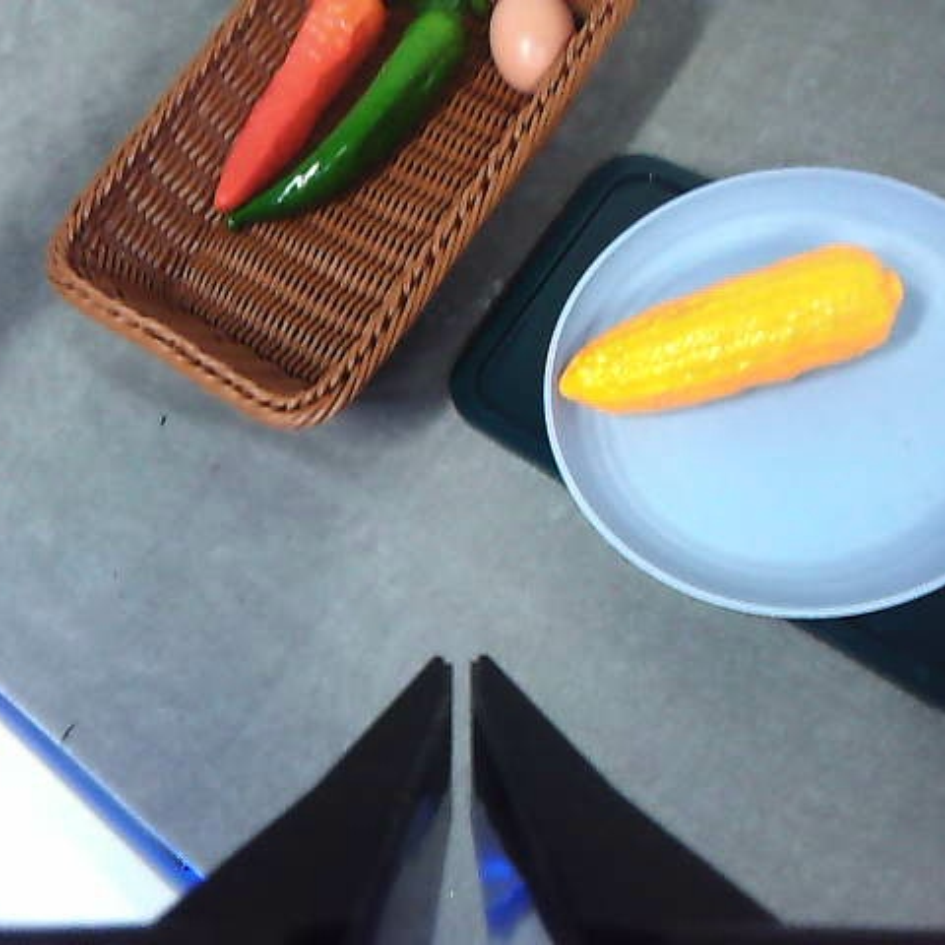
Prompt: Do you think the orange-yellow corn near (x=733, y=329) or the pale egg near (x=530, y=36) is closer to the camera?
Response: the orange-yellow corn

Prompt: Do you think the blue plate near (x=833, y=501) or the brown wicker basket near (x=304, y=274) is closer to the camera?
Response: the blue plate

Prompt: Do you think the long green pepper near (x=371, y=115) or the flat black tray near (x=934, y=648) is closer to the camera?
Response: the flat black tray

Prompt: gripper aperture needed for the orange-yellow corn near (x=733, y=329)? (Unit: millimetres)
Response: 44 mm

